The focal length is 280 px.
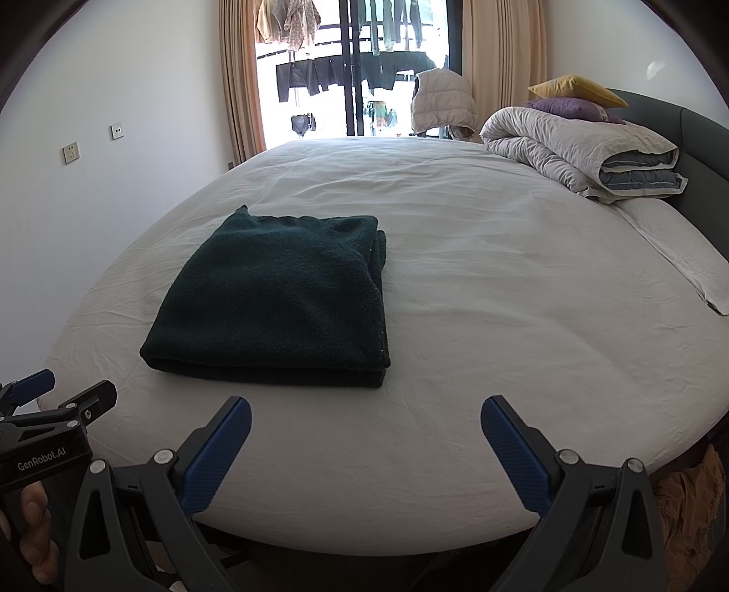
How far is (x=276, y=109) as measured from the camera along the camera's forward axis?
9.126 ft

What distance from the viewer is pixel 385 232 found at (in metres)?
0.413

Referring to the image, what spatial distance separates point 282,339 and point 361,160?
32.73 inches

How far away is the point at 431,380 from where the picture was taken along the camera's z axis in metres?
0.214

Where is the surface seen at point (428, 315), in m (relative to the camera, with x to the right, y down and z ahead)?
(0.063, 0.001, 0.272)

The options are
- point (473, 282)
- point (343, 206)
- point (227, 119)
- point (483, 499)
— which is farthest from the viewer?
point (227, 119)

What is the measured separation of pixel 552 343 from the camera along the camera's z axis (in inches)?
9.28

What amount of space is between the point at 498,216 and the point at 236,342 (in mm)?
505

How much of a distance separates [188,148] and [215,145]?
388 millimetres

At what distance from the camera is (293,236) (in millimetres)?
291

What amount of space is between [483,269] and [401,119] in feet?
11.654

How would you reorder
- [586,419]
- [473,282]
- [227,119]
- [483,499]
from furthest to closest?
1. [227,119]
2. [473,282]
3. [586,419]
4. [483,499]

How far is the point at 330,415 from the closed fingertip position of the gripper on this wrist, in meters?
0.081

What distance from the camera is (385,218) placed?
456mm

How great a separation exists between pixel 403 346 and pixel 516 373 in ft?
0.345

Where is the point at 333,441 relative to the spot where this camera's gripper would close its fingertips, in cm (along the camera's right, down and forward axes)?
(-2.3, 5.2, 5.1)

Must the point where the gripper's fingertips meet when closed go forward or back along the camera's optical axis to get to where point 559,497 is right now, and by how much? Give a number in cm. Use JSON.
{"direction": "back", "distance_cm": 8.2}

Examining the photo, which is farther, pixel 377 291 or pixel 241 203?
pixel 241 203

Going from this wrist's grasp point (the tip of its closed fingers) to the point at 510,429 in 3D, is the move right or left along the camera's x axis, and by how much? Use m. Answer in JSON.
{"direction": "right", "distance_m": 0.050}

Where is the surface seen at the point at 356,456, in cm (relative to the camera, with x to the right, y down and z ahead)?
(-0.6, 9.6, 17.1)

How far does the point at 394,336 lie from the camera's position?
9.94 inches

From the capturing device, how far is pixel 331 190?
586 millimetres

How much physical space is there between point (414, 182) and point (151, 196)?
1509 mm

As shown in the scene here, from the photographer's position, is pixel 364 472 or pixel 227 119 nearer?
pixel 364 472

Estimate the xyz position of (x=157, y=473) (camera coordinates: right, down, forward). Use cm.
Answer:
(-6.0, 4.6, 5.4)

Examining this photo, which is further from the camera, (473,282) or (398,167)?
(398,167)

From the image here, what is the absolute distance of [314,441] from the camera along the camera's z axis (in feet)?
0.588
